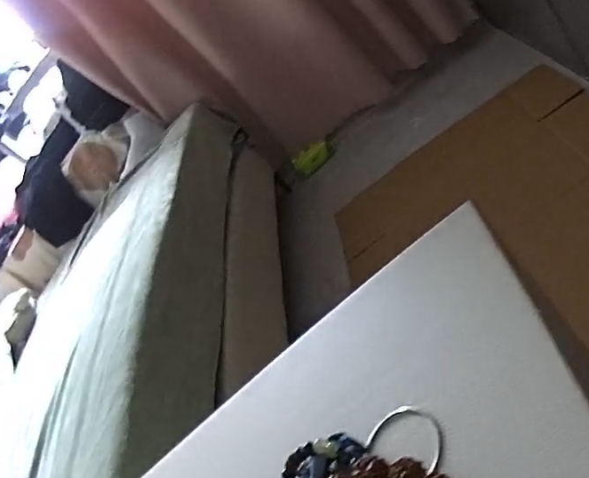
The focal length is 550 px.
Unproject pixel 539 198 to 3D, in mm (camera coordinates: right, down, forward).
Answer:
(441, -89, 945)

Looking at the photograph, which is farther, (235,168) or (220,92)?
(220,92)

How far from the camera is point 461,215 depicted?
0.33 meters

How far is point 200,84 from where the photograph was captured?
1.67 meters

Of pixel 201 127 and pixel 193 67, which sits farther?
pixel 193 67

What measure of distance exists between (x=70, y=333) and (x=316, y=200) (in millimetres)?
811

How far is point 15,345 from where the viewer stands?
1696mm

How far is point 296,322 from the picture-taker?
50.32 inches

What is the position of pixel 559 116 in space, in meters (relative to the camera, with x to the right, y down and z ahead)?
(0.535, -0.288, 1.065)

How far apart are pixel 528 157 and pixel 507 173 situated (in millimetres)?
54

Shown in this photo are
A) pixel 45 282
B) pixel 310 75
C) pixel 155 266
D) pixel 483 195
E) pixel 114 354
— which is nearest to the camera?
pixel 114 354

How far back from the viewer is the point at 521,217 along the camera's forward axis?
3.110 feet

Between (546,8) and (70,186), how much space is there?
62.01 inches

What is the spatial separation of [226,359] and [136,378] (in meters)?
0.20

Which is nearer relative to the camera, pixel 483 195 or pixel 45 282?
pixel 483 195

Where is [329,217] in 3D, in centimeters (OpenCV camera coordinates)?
(9.2, -5.8, 150.1)

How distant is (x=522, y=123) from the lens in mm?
1141

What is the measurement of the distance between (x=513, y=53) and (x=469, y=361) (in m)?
1.38

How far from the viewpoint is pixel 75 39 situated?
1.52 metres

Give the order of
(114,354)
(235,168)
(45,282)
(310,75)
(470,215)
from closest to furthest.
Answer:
(470,215)
(114,354)
(235,168)
(310,75)
(45,282)

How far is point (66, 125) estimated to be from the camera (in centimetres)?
187.3

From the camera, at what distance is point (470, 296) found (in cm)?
28.4

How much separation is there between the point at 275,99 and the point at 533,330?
1537mm
